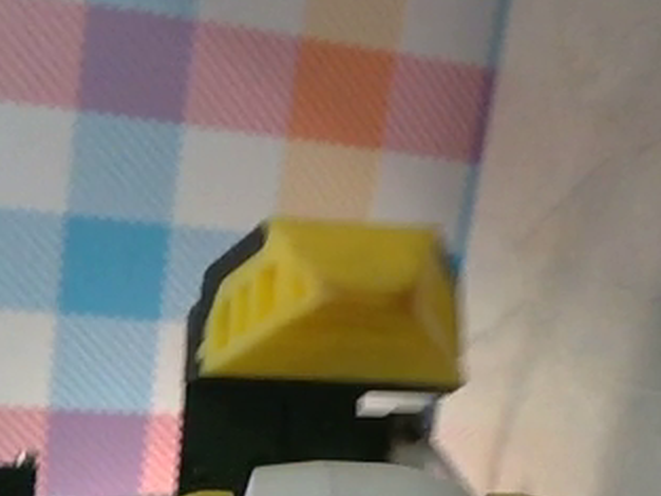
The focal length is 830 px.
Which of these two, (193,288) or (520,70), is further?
(193,288)

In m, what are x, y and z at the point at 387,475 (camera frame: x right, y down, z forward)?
(0.006, 0.023, 0.086)

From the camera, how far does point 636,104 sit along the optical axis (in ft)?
1.604

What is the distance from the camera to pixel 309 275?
5.32 inches

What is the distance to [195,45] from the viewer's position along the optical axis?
690 mm

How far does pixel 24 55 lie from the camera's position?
2.179ft

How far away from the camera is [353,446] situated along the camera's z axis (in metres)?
0.210

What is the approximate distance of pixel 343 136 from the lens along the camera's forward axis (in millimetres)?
733

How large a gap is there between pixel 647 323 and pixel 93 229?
0.454 m

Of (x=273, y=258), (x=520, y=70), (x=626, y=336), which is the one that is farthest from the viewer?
(x=520, y=70)

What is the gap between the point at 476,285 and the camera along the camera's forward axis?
0.693 metres

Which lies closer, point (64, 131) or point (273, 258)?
point (273, 258)

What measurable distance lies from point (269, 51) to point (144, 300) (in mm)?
241

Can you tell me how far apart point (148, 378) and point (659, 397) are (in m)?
0.455

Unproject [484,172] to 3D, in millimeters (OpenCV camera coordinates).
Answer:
(130, -64, 696)

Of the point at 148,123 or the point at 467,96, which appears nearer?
the point at 148,123

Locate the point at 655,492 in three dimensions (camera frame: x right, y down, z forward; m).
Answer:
(0.174, 0.131, 0.440)

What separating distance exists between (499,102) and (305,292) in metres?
0.577

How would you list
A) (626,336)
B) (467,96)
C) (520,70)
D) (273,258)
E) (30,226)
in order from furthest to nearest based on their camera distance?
(467,96), (30,226), (520,70), (626,336), (273,258)

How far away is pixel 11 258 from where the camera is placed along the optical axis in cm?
69.7

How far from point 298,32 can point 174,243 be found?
21.1 cm

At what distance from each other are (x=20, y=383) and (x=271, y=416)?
22.74 inches

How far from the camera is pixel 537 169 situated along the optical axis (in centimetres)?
60.6
